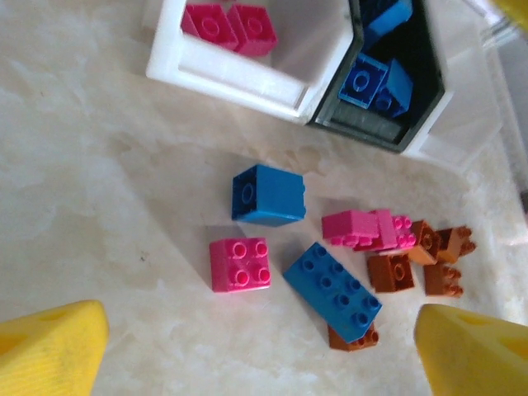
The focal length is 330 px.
Q1. If the loose bricks at (x=332, y=290) slid into the magenta two-by-two at (x=240, y=264), which way would the magenta two-by-two at (x=240, y=264) get knocked from the camera's view, right or left?
[A] left
[B] right
A1. A

Q2. Seen by the camera, which item is not farther left, the magenta two-by-two at (x=240, y=264) or the loose bricks at (x=332, y=290)?
[A] the magenta two-by-two
[B] the loose bricks
A2. B

